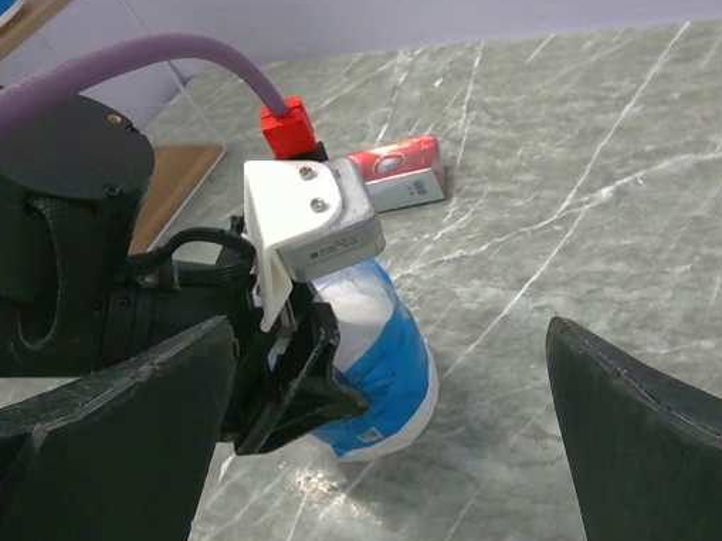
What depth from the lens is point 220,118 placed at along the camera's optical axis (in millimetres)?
848

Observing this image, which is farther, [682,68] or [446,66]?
[446,66]

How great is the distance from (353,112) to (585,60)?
0.287 m

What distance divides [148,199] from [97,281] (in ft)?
1.876

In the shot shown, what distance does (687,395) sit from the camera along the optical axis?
0.285 ft

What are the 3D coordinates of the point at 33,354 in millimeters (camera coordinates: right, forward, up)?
(-126, 226, -32)

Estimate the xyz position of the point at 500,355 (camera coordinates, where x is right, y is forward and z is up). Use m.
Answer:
(0.105, 0.416, -0.064)

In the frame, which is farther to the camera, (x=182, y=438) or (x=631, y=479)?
(x=182, y=438)

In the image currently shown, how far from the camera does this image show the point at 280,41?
881mm

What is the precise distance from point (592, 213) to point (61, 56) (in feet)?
2.515

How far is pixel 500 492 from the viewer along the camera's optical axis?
0.354 m

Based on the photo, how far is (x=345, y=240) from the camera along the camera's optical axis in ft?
0.727

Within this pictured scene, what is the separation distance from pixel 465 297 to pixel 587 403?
0.355 meters

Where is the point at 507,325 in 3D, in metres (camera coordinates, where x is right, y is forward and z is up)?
(0.115, 0.430, -0.043)

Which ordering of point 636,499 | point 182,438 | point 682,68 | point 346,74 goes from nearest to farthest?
1. point 636,499
2. point 182,438
3. point 682,68
4. point 346,74

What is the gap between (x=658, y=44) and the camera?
0.574 meters

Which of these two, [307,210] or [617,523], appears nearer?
[617,523]

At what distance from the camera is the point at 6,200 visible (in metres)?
0.176

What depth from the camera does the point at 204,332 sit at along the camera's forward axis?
13.3 cm

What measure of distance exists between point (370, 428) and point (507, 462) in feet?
0.318

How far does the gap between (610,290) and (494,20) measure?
0.440m

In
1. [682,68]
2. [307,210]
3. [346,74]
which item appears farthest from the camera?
[346,74]

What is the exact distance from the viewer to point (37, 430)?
78 mm
